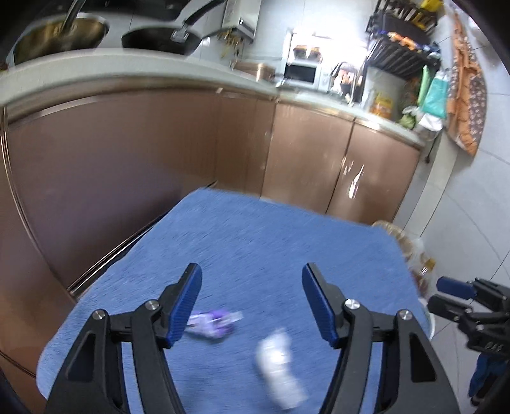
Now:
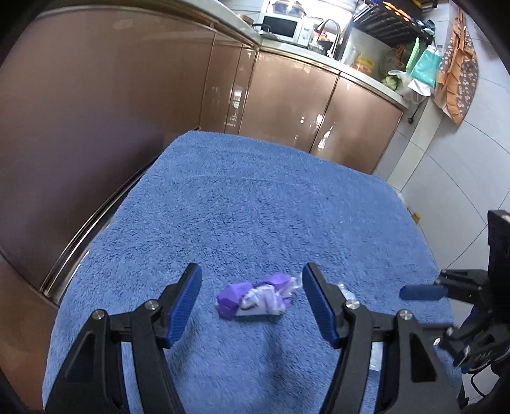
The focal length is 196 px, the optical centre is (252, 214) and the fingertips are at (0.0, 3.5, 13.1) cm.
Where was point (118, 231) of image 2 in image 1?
[128, 263]
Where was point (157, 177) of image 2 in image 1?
[164, 228]
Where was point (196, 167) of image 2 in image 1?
[195, 222]
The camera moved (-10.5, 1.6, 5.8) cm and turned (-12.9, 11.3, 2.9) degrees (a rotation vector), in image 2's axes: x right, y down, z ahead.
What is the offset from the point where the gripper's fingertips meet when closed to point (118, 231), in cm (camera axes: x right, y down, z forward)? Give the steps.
Same point in image 1: (128, 263)
Lens distortion: too large to triangulate
Estimated depth ≈ 18.6 cm
Right of the camera ≈ -15.5 cm
Down from the camera ≈ 2.0 cm
Offset = (right, down, depth) − fingertips = (-15.5, 2.0, 18.6) − (0.0, 3.5, 13.1) = (-15.5, -1.5, 5.5) cm
Is that point where the fingertips would close? no
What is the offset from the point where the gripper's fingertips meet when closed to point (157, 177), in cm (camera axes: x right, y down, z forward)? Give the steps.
Same point in image 1: (164, 228)
Lens distortion: large, but it has little effect on this depth
Without the rotation = (164, 228) rotated by (12.9, -11.3, -2.9) degrees = (111, 189)
Parallax in x = 111 − 157 = -46 px
Pixels from centre = 111 − 252 = -141 px
Depth = (focal length × move right − pixels from centre × move ahead) / parallax = (196 × (-10.5) − (-141) × 5.8) / (-46) = (-2058 − (-817.8)) / (-46) = -1240.2 / (-46) = 27.0 cm
Right of the camera ≈ -14.5 cm
Down from the camera ≈ -5.6 cm
Offset = (right, down, depth) − fingertips = (-14.5, -5.6, 27.0) − (0.0, 3.5, 13.1) = (-14.5, -9.1, 13.9) cm
Is that point where the fingertips would close? no
